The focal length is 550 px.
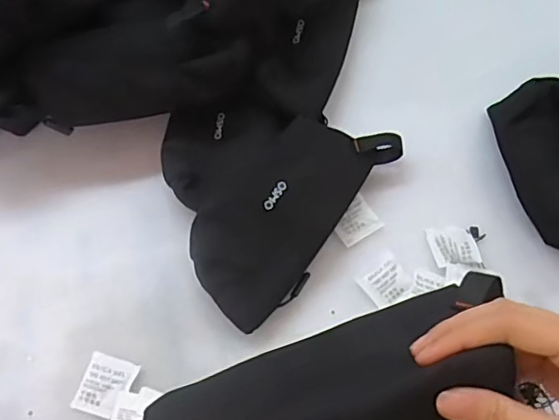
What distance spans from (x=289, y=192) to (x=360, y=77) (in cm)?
18.2

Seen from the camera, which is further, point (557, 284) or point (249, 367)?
point (557, 284)

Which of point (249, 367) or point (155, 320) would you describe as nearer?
point (249, 367)

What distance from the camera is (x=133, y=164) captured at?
1.647 ft

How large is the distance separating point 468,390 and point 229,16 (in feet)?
1.137

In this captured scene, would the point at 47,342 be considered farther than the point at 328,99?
No

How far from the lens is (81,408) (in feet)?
1.332

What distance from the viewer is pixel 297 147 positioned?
0.455 meters

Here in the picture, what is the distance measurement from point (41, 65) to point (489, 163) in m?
0.392

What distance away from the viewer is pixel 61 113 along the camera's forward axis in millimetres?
467

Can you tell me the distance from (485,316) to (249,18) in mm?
325

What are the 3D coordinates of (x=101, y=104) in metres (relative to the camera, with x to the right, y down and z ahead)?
(-0.155, -0.091, 0.480)

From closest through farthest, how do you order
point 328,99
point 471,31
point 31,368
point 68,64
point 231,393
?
point 231,393, point 31,368, point 68,64, point 328,99, point 471,31

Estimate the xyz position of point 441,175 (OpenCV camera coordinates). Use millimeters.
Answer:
(146, -31, 493)

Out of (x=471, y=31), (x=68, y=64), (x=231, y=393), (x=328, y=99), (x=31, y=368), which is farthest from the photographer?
(x=471, y=31)

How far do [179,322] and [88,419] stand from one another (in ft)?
0.308

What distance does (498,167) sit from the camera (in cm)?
48.1

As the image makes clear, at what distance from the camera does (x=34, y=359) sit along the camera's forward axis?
1.392 ft

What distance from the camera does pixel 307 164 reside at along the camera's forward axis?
1.482ft

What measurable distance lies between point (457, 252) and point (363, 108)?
0.170 meters

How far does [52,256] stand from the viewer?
18.22 inches

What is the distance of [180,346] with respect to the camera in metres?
0.427

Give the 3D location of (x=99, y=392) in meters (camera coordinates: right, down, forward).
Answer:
(-0.133, 0.135, 0.408)
